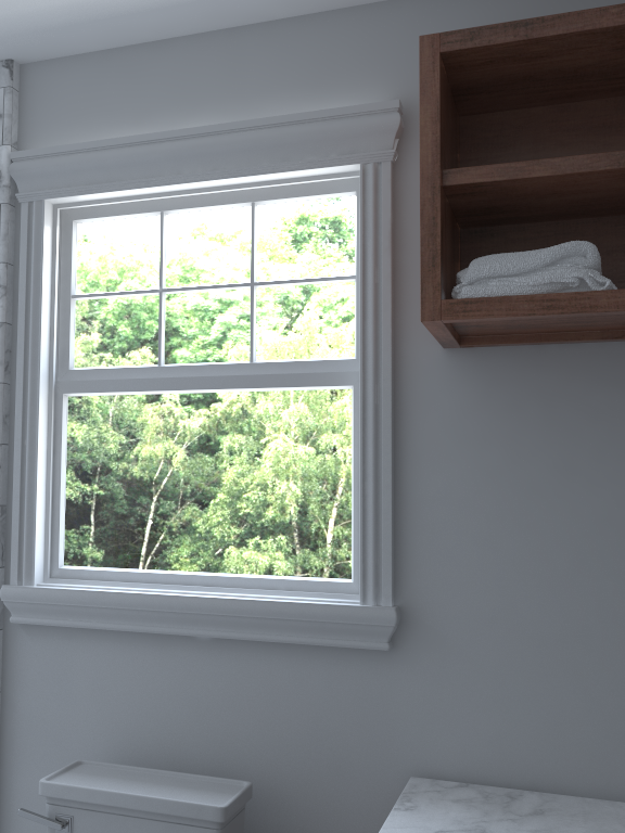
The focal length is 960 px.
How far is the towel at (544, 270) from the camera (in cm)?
191.0
